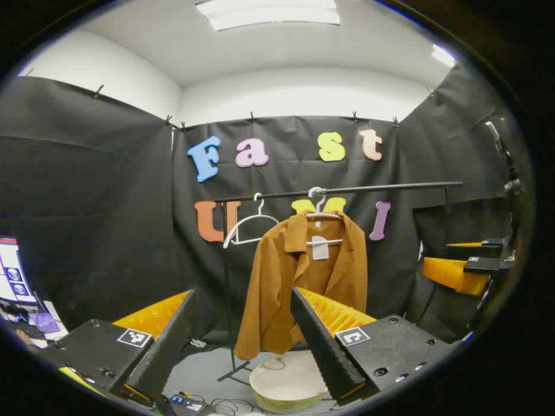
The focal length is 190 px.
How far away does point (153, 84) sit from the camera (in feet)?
3.933

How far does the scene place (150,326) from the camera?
0.228 feet

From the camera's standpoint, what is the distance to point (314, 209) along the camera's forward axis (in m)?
1.127

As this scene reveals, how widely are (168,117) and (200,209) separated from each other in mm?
816

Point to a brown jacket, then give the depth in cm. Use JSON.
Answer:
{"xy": [302, 277], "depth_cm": 50.5}

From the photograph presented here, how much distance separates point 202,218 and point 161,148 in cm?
61.5

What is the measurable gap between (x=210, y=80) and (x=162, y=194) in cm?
168.1

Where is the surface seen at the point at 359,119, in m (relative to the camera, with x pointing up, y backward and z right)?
(0.713, -1.129, 0.625)

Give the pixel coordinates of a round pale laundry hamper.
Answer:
(288,383)

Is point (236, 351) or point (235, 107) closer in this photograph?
point (236, 351)

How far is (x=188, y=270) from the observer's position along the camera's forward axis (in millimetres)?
1089

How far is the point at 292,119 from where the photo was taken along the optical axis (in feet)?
3.867

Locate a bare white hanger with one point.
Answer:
(249,227)

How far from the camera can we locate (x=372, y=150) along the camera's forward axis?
1106mm

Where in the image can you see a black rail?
[386,187]

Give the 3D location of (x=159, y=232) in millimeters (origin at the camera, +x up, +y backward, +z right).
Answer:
(-168, -966, -707)

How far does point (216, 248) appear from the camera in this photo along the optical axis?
112.3cm

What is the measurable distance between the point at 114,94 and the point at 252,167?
4.602ft

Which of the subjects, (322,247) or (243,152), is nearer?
(322,247)

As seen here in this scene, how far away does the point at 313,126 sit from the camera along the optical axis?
3.816 ft
